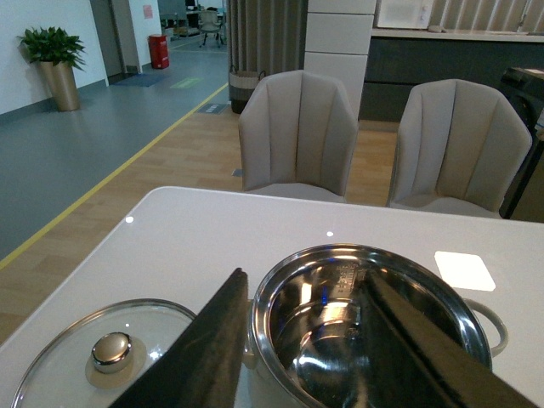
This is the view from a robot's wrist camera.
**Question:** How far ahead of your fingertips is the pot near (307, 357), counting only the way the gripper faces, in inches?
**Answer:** 7.7 inches

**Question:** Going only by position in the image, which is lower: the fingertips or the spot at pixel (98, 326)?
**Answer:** the spot at pixel (98, 326)

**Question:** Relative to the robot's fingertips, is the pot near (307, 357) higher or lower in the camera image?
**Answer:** lower

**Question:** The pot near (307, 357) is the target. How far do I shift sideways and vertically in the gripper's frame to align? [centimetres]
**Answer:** right 3.7 centimetres, then down 30.4 centimetres

